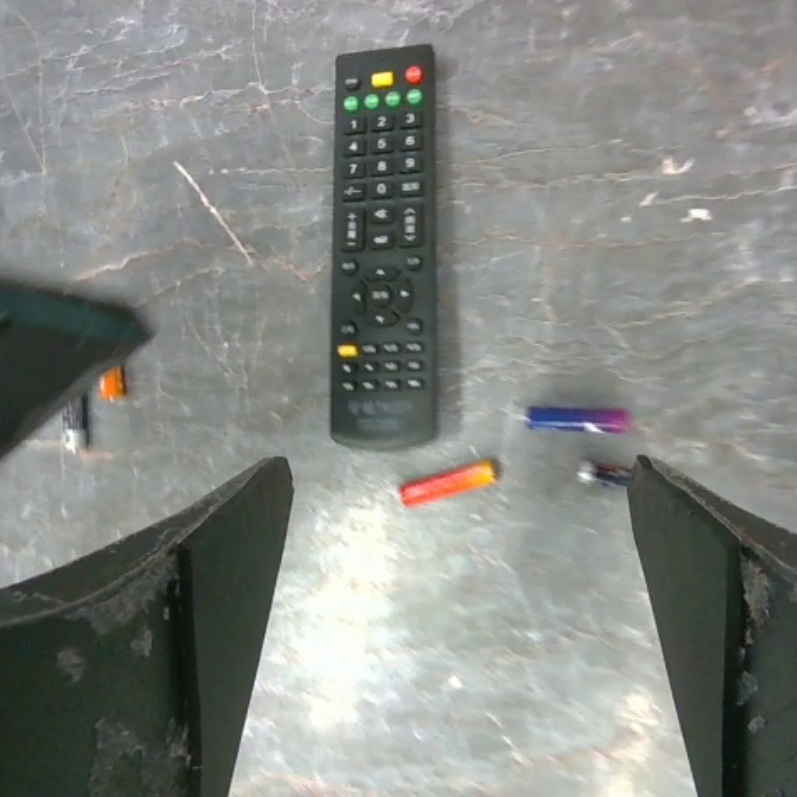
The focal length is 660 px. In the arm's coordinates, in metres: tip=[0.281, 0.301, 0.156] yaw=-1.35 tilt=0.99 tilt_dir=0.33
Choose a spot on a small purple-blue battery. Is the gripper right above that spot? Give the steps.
Small purple-blue battery: at (558, 418)
Going straight down, the gripper lands at: (513, 466)
Error right in the image ≈ 0.020 m
Error up in the image ≈ 0.020 m
Image right, in the arm's axes = (cos(yaw), sin(yaw)) = (cos(-1.35), sin(-1.35)) = (0.219, -0.976)
Image up, in the arm's axes = (-sin(yaw), cos(yaw)) = (0.976, 0.219)
Move = error right × image right + error up × image up = 0.020 × (0.219, -0.976) + 0.020 × (0.976, 0.219) = (0.024, -0.015) m
New position = tip + move = (0.281, 0.301) + (0.024, -0.015) = (0.305, 0.286) m
Length of the move = √(0.024² + (-0.015)²) = 0.028 m
Lined up (within 0.02 m)? 0.028 ≥ 0.02, so no
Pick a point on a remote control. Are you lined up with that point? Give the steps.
Remote control: at (386, 88)
Going straight down, the gripper lands at: (513, 466)
Error right in the image ≈ -0.052 m
Error up in the image ≈ 0.170 m
Image right, in the arm's axes = (cos(yaw), sin(yaw)) = (cos(-1.35), sin(-1.35)) = (0.219, -0.976)
Image up, in the arm's axes = (-sin(yaw), cos(yaw)) = (0.976, 0.219)
Move = error right × image right + error up × image up = -0.052 × (0.219, -0.976) + 0.170 × (0.976, 0.219) = (0.155, 0.088) m
New position = tip + move = (0.281, 0.301) + (0.155, 0.088) = (0.436, 0.389) m
Length of the move = √(0.155² + 0.088²) = 0.178 m
Lined up (within 0.02 m)? 0.178 ≥ 0.02, so no
